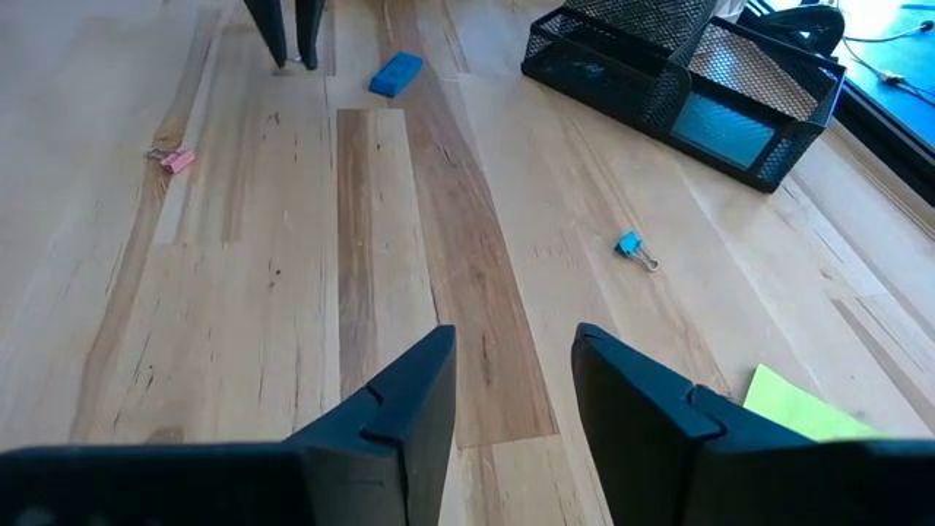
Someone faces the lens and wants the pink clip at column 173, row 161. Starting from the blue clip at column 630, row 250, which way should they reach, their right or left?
right
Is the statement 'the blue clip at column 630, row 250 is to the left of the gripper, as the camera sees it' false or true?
false
